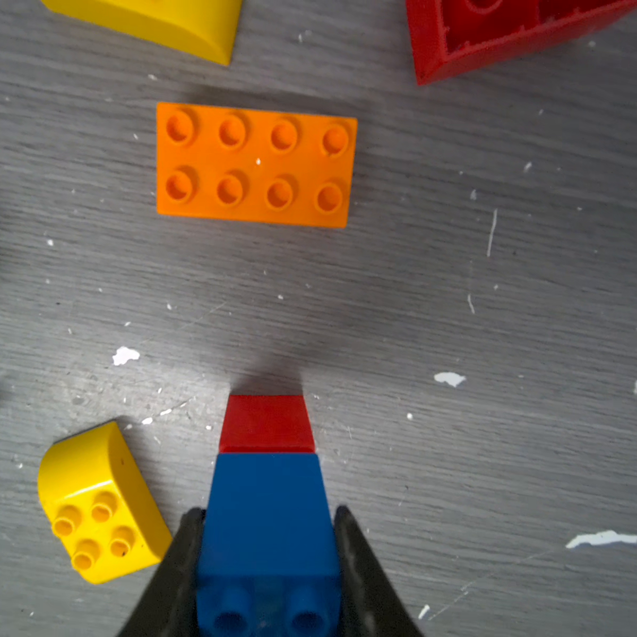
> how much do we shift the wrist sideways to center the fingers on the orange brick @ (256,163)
To be in line with the orange brick @ (256,163), the fingertips should slide 6 mm to the left.
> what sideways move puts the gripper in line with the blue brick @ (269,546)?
For the fingers to line up with the blue brick @ (269,546), the hand should shift 1 mm to the left.
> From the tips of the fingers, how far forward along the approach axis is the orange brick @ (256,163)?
Looking down the gripper's axis, the fingertips are behind the orange brick @ (256,163) by 55 mm.
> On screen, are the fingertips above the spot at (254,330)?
No.
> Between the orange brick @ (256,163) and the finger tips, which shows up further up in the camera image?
In the camera image, the orange brick @ (256,163) appears further up.
